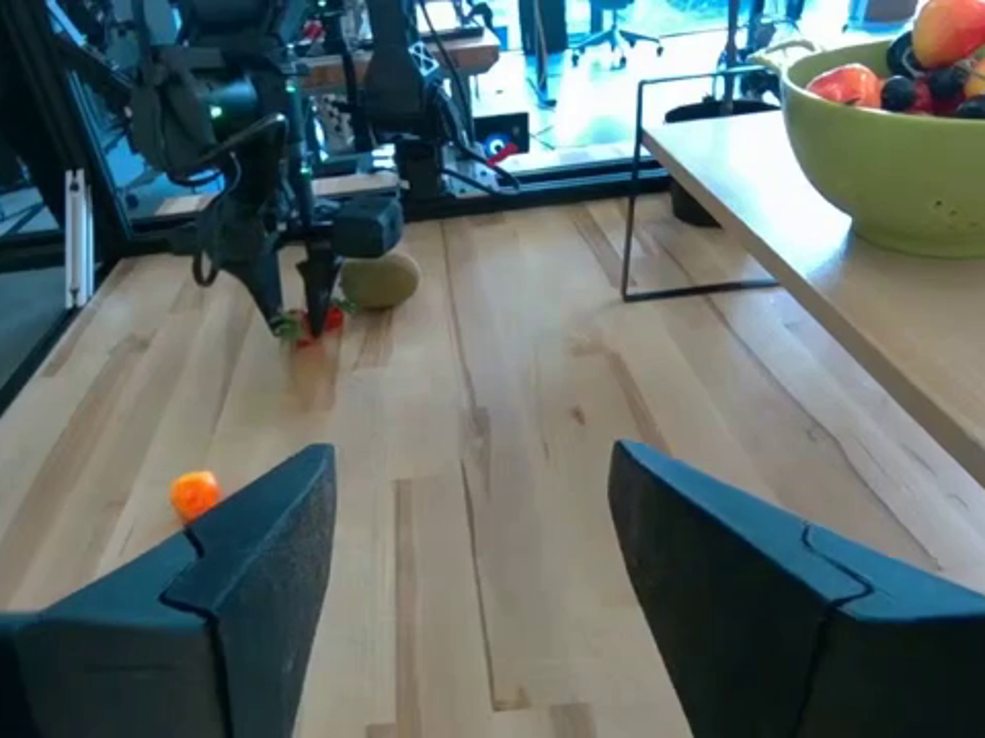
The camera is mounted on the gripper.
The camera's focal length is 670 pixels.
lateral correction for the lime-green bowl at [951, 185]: right
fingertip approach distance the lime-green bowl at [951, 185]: 0.16 metres
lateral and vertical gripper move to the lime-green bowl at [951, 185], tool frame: right by 0.18 metres / up by 0.03 metres
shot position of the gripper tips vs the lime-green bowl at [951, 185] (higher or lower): lower
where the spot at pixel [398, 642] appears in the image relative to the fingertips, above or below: below
